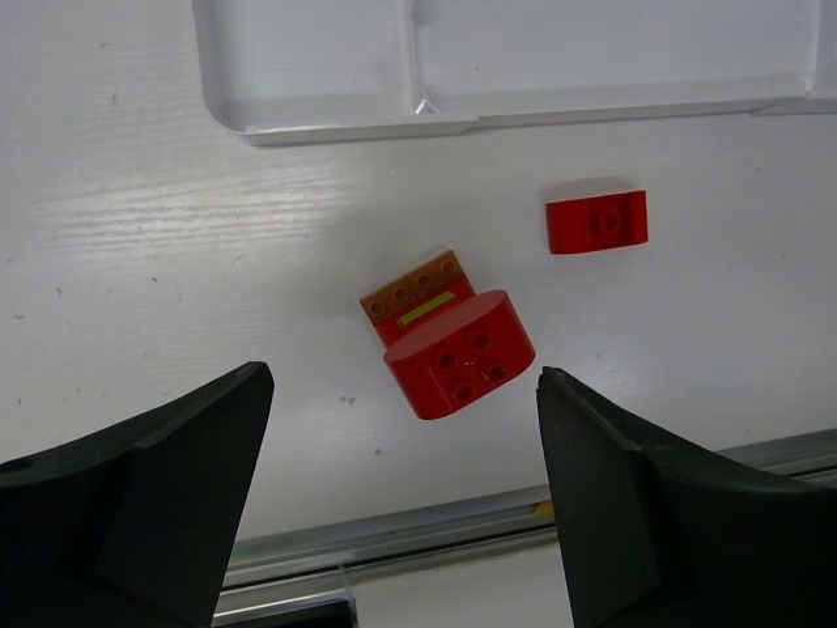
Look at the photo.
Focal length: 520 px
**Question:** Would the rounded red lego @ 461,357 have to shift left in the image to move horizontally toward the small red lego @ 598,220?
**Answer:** No

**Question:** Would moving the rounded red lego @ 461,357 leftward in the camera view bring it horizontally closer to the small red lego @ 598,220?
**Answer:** No

